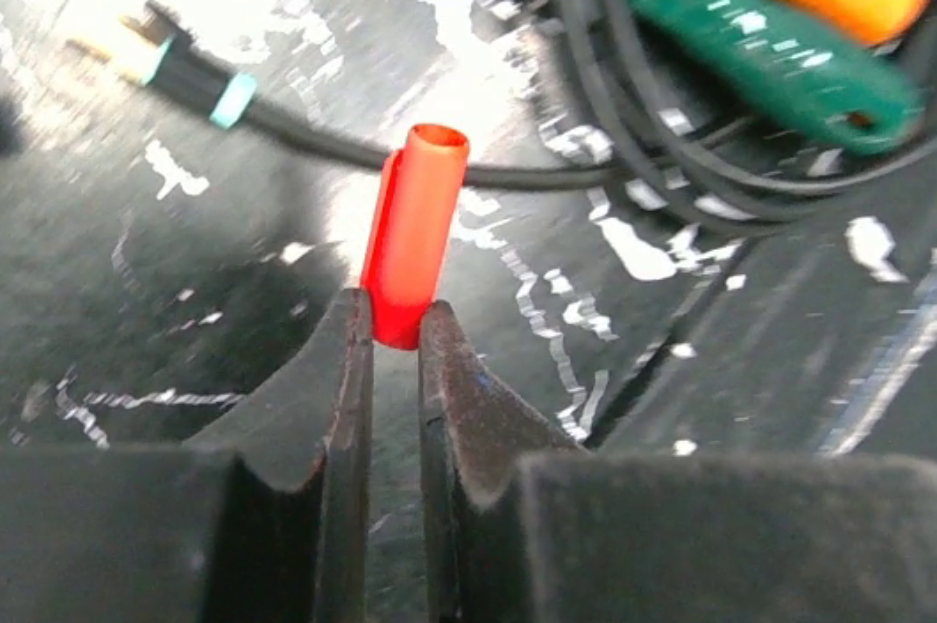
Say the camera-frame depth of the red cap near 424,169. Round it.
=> approximately 13 centimetres
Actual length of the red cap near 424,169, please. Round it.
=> approximately 4 centimetres
